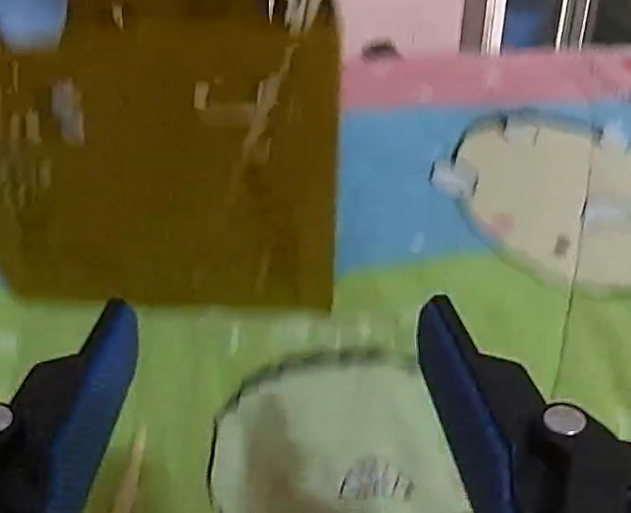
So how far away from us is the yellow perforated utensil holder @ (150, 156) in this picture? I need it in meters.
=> Somewhere near 0.198 m.
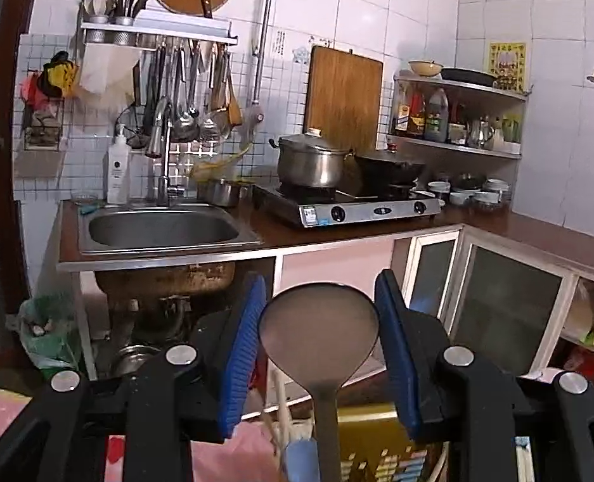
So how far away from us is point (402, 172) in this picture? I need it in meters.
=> Somewhere near 1.522 m.
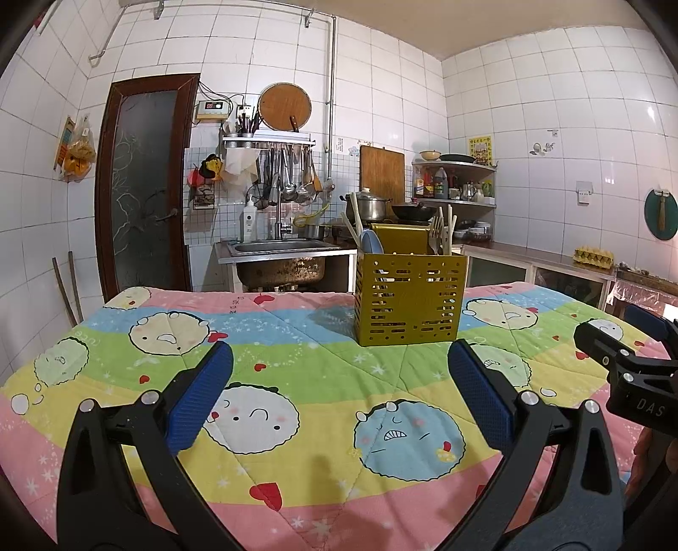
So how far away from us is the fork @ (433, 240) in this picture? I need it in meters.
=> Somewhere near 0.406 m.
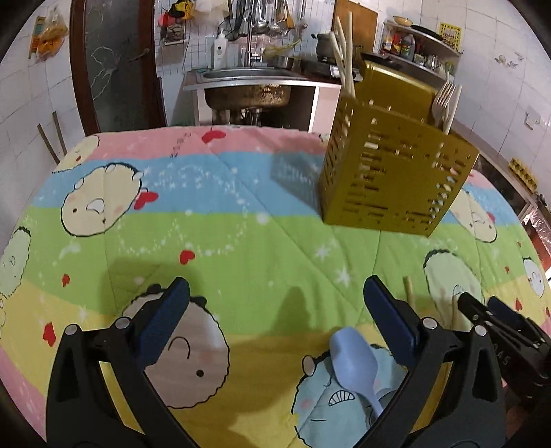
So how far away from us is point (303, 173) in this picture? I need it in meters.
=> Somewhere near 0.270 m.
